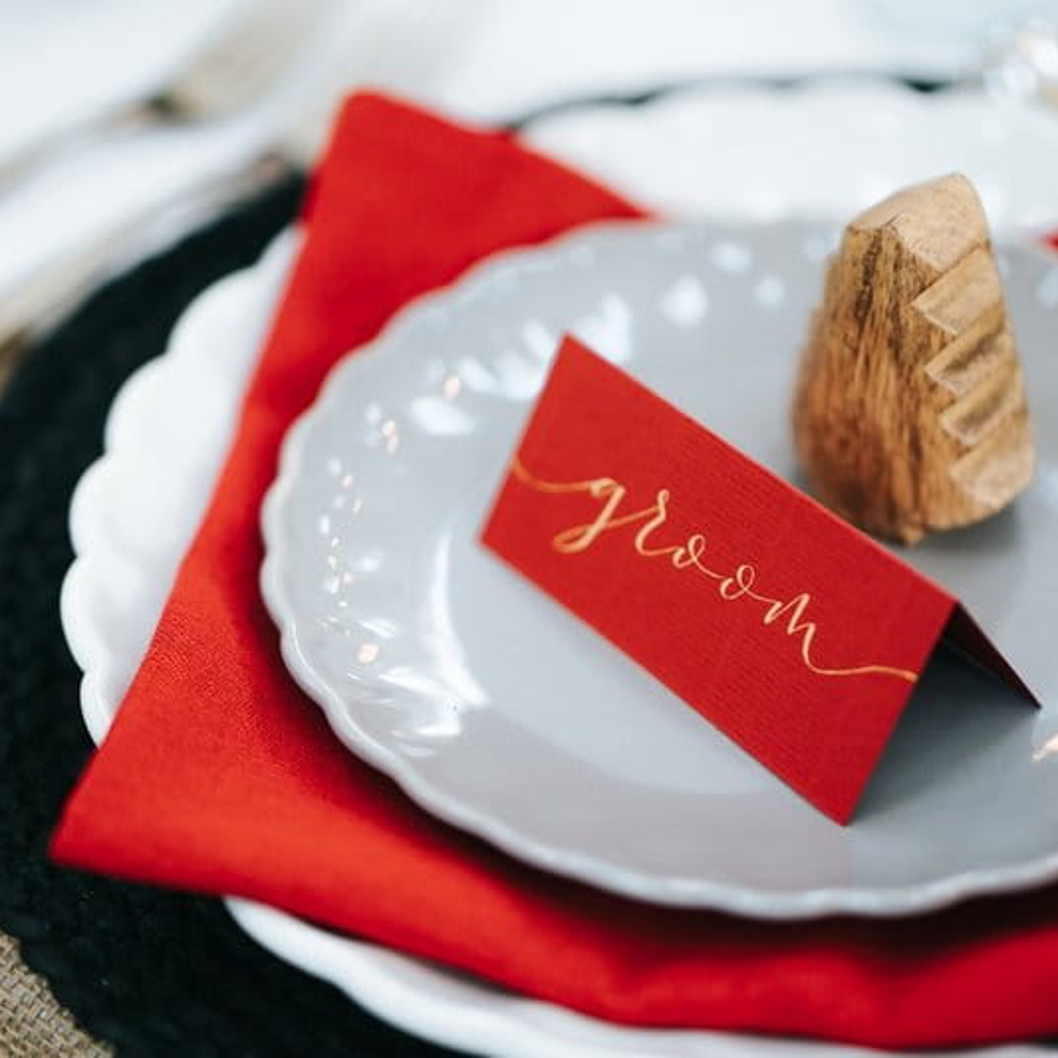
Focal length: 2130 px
| the folded tented card at [721, 580] / the wooden cone ornament at [914, 370] distance | 5.7cm |
| point [304, 312] farther than the folded tented card at [721, 580] by | 8.2cm |
| point [314, 503] depth | 41.0cm |
| point [487, 590] to point [429, 145] straight line | 12.6cm |
| measured depth of the wooden cone ornament | 39.7cm |
